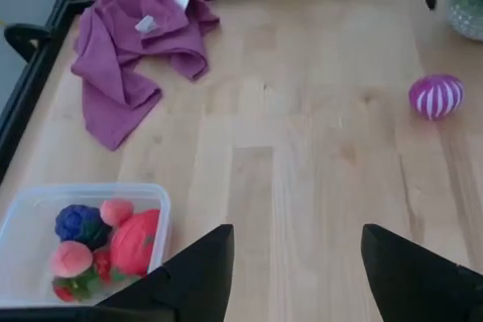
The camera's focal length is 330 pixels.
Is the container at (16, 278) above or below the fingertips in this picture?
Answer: The container at (16, 278) appears below the fingertips in the picture.
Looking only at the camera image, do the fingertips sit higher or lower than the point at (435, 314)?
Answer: The fingertips are higher in the camera image.
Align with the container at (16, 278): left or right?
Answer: Left, that's it.
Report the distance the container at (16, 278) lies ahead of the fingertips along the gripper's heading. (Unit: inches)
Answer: Close to 6.9 in.
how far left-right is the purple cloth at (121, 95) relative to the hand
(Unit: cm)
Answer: About 21.0 cm left, I think.
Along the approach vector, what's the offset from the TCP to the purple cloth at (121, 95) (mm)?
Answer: Approx. 348 mm.
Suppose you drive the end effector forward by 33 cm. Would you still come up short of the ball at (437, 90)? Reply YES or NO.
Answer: NO
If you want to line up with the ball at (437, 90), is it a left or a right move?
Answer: I'd say right.
